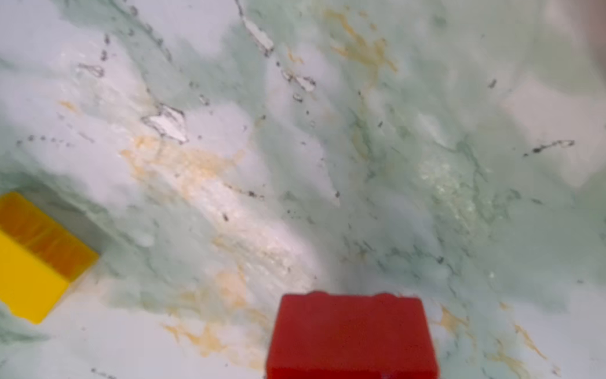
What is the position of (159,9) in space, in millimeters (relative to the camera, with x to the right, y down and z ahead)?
(-38, -46, 108)

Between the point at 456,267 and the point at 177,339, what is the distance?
0.099 m

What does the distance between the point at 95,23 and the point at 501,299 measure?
14.7 centimetres

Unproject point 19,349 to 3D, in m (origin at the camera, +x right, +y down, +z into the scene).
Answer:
(-0.100, 0.053, 0.151)

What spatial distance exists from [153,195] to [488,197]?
104 millimetres

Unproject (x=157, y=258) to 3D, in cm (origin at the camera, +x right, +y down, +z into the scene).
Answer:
(-4.7, 2.1, 13.3)

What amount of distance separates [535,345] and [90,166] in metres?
0.157

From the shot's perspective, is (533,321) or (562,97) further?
(533,321)

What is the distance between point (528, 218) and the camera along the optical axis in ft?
0.381

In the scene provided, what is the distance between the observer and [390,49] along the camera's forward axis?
0.344 ft

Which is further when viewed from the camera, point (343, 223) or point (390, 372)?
point (343, 223)

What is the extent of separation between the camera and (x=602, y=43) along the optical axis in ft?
0.322

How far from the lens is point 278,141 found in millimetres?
117

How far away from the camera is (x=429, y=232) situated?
4.76 inches

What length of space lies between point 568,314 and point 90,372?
0.171m

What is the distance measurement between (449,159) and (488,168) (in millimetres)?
12

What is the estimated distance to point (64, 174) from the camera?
127 mm

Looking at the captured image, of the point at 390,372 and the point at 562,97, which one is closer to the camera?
the point at 390,372

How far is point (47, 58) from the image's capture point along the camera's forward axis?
116 millimetres

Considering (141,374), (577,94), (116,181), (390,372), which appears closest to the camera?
(390,372)

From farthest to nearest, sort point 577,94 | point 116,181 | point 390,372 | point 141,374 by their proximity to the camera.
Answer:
point 141,374
point 116,181
point 577,94
point 390,372

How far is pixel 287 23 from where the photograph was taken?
0.347ft

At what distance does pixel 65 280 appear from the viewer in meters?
0.121
